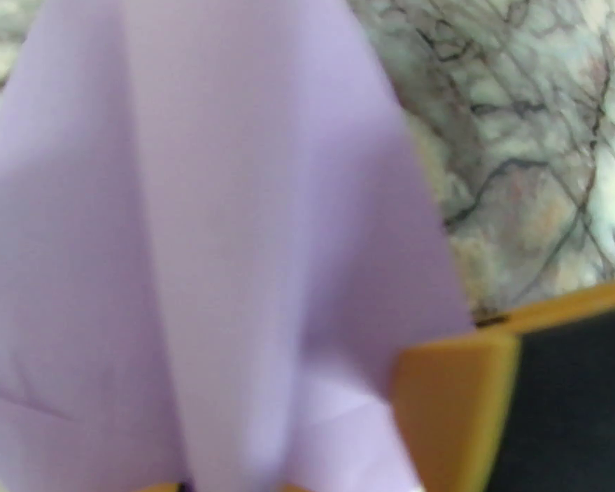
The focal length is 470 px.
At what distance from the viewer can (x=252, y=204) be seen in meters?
0.090

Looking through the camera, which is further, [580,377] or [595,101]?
[595,101]

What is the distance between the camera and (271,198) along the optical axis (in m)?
0.091

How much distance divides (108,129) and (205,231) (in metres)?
0.027

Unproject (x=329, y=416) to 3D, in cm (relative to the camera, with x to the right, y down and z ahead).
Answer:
(0.6, 3.7, 9.7)

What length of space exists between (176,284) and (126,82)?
41mm

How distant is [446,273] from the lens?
0.110 meters

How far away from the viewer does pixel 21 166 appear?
0.244ft

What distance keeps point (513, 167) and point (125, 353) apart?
111 mm

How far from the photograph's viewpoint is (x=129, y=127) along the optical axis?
8.2cm

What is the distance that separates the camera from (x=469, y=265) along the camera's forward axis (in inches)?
4.55

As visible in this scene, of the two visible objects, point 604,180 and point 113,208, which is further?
point 604,180

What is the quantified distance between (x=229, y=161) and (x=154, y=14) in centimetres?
3.5

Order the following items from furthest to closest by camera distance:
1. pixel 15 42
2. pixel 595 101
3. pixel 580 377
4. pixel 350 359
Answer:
pixel 595 101, pixel 350 359, pixel 15 42, pixel 580 377

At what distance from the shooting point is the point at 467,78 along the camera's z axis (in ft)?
0.381

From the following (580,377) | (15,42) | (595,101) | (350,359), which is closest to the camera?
(580,377)

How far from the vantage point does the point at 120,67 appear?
81 millimetres

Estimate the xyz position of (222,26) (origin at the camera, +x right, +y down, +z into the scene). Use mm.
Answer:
(-16, -46, 89)

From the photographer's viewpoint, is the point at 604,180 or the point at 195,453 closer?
the point at 195,453

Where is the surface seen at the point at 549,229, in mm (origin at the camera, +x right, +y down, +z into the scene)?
(77, -6, 130)

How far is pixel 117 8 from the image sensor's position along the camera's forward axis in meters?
0.080

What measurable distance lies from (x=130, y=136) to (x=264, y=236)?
0.032 meters

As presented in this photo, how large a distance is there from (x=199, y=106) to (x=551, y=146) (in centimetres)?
11.0
